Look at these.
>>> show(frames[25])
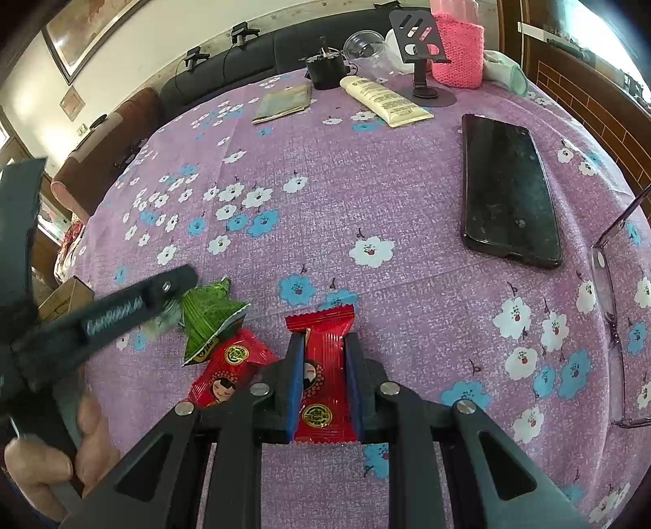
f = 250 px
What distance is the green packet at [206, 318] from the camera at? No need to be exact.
131 millimeters

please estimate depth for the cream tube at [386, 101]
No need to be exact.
216 millimeters

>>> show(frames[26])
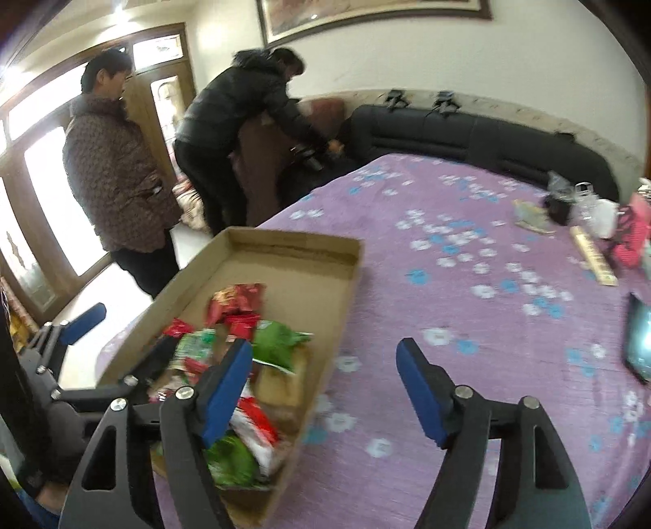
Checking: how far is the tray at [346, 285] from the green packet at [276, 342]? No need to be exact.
125 millimeters

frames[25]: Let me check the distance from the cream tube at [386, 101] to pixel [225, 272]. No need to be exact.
236 millimeters

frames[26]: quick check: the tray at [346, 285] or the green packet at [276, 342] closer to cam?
The green packet

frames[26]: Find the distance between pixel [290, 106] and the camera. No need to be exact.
1007 millimeters

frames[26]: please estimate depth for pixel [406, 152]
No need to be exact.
1345 millimeters

